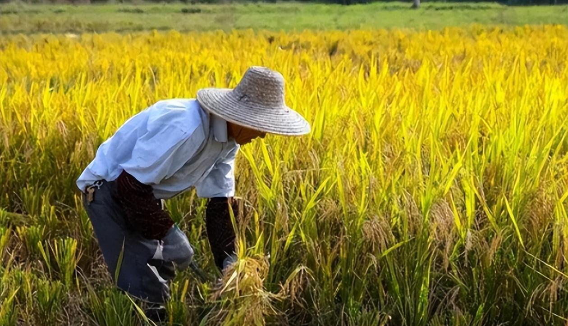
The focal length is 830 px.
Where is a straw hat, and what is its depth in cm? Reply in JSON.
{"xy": [255, 104], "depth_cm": 323.3}
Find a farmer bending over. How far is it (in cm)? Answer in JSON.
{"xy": [174, 170], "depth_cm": 332.9}
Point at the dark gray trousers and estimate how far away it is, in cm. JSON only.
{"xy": [135, 248], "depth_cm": 349.6}
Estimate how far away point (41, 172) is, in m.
4.330
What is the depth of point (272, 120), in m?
3.164
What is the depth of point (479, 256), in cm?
332.0
